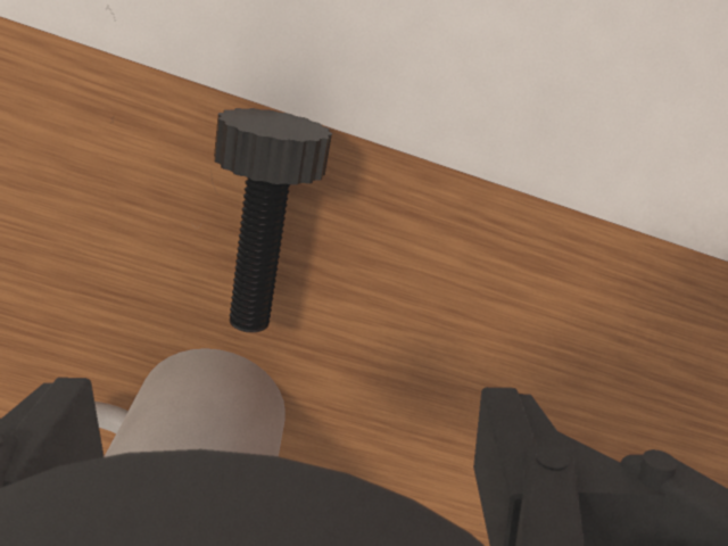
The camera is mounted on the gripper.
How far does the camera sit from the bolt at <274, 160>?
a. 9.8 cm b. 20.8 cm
b
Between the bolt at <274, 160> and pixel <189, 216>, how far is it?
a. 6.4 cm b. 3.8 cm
a
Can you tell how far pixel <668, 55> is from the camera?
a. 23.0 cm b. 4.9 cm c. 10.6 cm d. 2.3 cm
a
